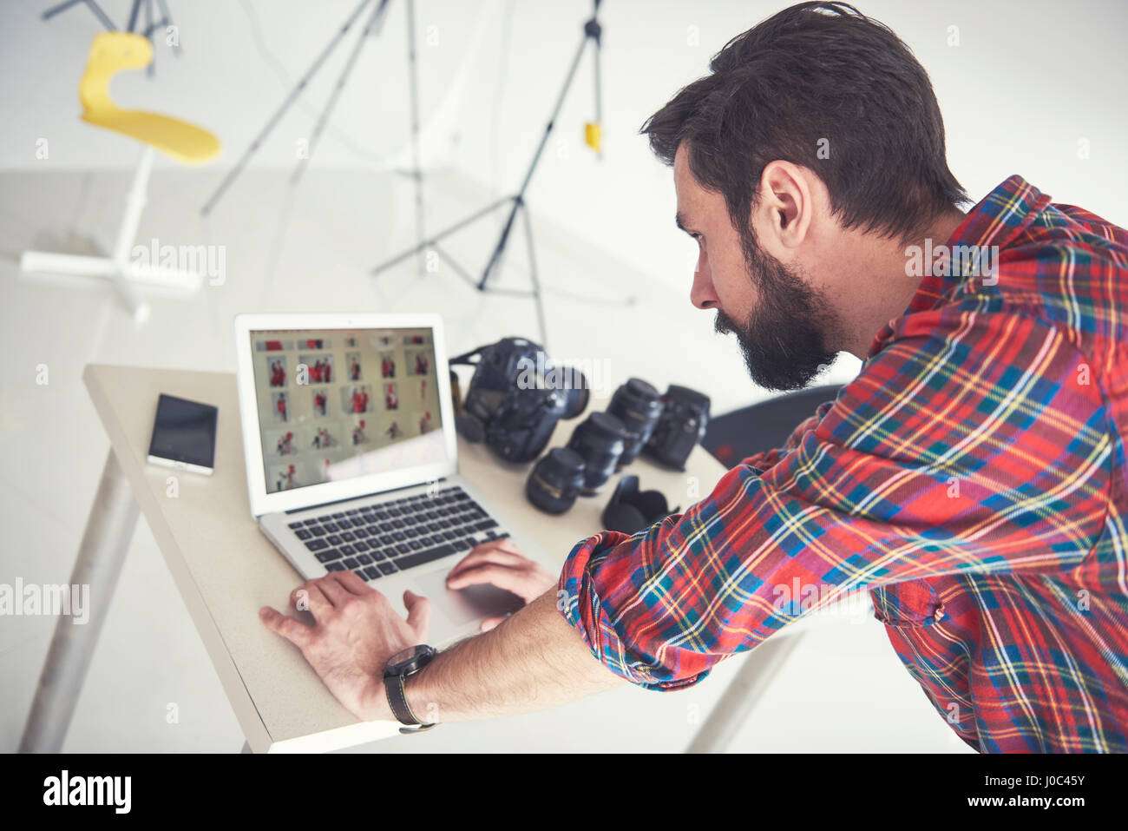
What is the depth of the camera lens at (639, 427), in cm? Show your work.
Endpoints: (655, 388), (618, 468)
Actual span ≈ 15.5 cm
Apparent span = √((655 − 618)² + (468 − 388)²) = 88 px
Focal length ≈ 790 px
Depth = focal length × actual span ÷ apparent span = 790 × 15.5 ÷ 88 = 139.1 cm
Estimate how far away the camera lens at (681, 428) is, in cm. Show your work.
Endpoints: (692, 389), (664, 468)
Actual span ≈ 15.5 cm
Apparent span = √((692 − 664)² + (468 − 389)²) = 84 px
Depth = focal length × actual span ÷ apparent span = 790 × 15.5 ÷ 84 = 145.8 cm
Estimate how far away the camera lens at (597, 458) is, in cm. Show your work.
Endpoints: (619, 419), (581, 494)
Actual span ≈ 13.6 cm
Apparent span = √((619 − 581)² + (494 − 419)²) = 84 px
Depth = focal length × actual span ÷ apparent span = 790 × 13.6 ÷ 84 = 127.9 cm
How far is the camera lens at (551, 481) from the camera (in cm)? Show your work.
Endpoints: (573, 450), (540, 511)
Actual span ≈ 10.6 cm
Apparent span = √((573 − 540)² + (511 − 450)²) = 69 px
Depth = focal length × actual span ÷ apparent span = 790 × 10.6 ÷ 69 = 121.4 cm
